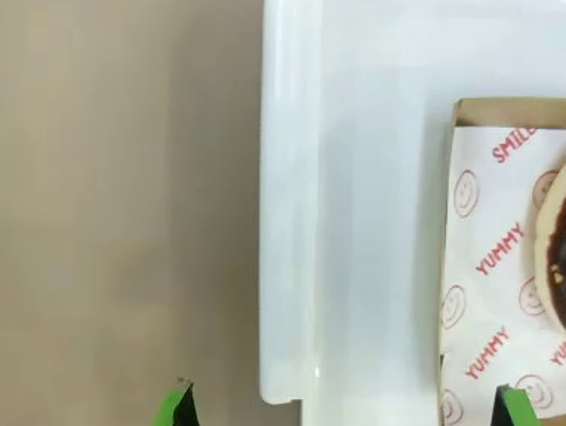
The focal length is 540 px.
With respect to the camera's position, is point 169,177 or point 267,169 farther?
point 169,177

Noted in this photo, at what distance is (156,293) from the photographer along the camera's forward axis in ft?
0.66

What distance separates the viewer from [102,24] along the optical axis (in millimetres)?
185

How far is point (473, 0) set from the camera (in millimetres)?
181

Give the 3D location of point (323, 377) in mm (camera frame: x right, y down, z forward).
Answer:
(15, 64, 201)

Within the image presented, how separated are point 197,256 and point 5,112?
95mm

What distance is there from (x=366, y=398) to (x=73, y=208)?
0.14 meters

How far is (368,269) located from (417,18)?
0.10m

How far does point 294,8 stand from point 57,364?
165 millimetres

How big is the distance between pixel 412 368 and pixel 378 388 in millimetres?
16

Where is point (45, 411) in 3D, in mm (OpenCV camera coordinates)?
(-106, 84, 208)

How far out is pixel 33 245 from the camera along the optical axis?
196 millimetres

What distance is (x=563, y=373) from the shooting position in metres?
0.21

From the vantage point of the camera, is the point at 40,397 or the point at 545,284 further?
the point at 40,397

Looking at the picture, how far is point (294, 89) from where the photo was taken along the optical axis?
0.558ft

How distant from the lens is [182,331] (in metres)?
0.21

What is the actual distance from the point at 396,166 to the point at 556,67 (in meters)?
0.08

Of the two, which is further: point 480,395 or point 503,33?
point 480,395

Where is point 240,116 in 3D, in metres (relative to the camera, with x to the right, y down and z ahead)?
(-0.016, -0.035, 0.194)

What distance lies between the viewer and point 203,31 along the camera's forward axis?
0.19m

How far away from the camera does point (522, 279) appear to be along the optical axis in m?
0.21
